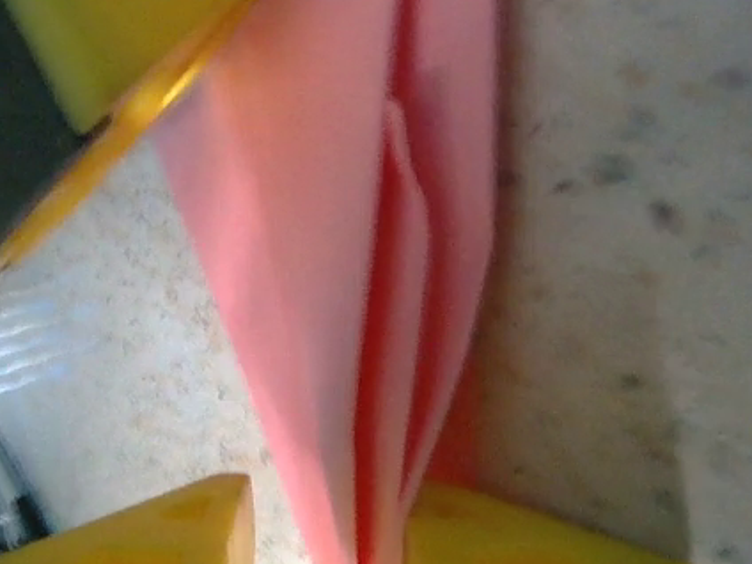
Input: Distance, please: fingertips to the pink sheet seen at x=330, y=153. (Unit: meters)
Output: About 0.047 m.
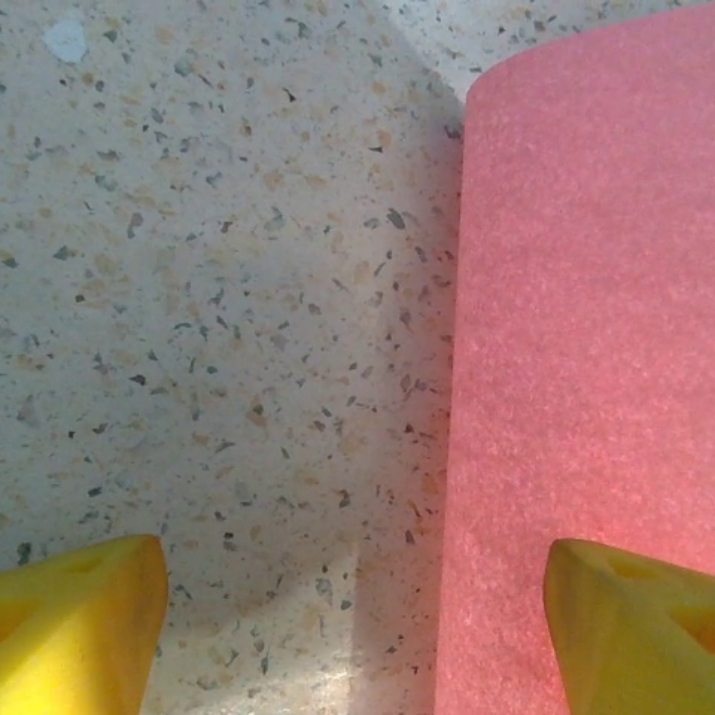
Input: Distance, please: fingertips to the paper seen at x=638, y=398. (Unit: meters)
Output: About 0.053 m.
